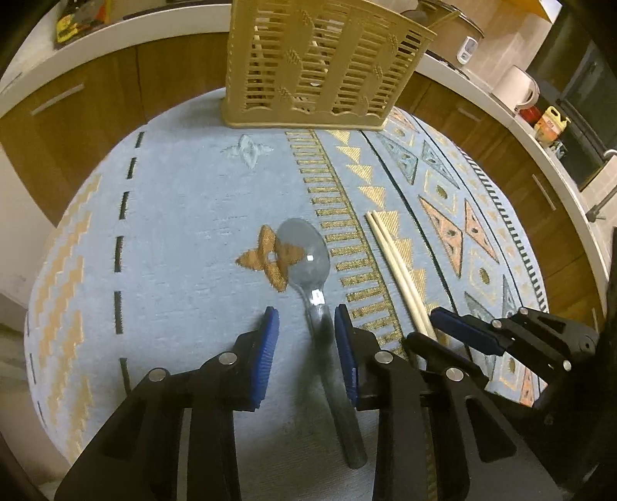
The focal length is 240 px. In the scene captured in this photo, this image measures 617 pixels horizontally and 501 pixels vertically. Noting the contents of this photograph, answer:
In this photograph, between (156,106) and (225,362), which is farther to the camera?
(156,106)

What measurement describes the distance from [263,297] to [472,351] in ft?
0.57

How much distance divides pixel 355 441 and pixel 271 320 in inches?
3.58

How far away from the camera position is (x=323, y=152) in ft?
0.67

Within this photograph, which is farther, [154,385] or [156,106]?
[156,106]

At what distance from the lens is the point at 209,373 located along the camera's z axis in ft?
0.23

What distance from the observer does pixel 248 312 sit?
0.424 ft

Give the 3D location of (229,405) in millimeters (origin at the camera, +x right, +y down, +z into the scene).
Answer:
(-26, 50, 65)

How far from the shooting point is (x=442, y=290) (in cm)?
16.9

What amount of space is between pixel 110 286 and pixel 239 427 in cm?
11.6

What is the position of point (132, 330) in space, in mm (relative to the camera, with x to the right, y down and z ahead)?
(-102, 43, 106)

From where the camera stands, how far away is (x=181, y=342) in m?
0.11

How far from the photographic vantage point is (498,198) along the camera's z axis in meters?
0.28

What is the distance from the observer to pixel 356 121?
228 mm

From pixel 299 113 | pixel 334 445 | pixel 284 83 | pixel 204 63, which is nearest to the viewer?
pixel 334 445

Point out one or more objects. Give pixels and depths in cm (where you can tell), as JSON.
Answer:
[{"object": "white kettle", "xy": [517, 87]}, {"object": "orange flower motif", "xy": [266, 258], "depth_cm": 14.6}, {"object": "spoon", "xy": [309, 262], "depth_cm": 15.1}, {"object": "wooden cabinets", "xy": [96, 96]}, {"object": "blue patterned rug", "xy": [185, 216], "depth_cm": 14.5}, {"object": "tan slotted utensil basket", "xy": [324, 66], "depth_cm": 15.5}]

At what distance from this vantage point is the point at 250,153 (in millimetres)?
183

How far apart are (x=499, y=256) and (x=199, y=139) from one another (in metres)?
0.34
